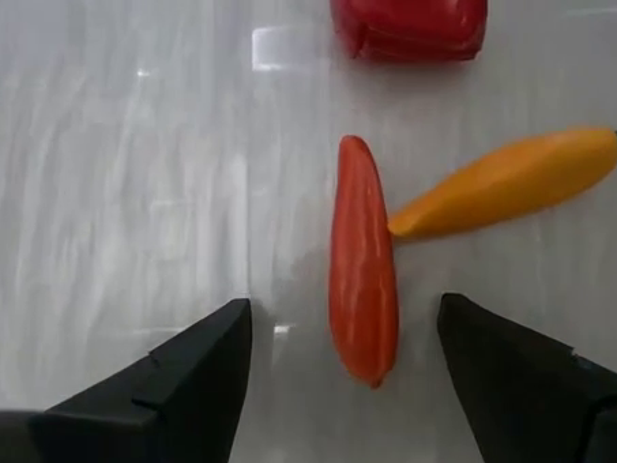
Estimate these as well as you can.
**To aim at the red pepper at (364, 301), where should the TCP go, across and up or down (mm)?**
Right by 2 mm / up by 13 mm.

